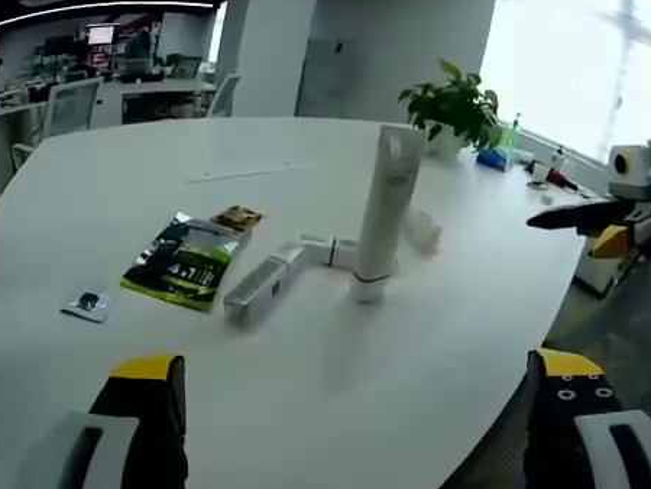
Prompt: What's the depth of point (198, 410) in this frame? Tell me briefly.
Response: Roughly 19.6 cm from the viewpoint.

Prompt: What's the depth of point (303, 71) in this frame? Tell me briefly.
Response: Roughly 359.6 cm from the viewpoint.

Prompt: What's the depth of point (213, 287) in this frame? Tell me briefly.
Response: Roughly 31.0 cm from the viewpoint.

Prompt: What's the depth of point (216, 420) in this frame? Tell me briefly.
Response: Roughly 19.2 cm from the viewpoint.

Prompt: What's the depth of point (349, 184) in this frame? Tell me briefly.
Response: Roughly 63.8 cm from the viewpoint.

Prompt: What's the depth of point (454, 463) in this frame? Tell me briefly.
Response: Roughly 17.6 cm from the viewpoint.

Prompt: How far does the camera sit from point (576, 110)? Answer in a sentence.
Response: I'd say 154.2 cm.

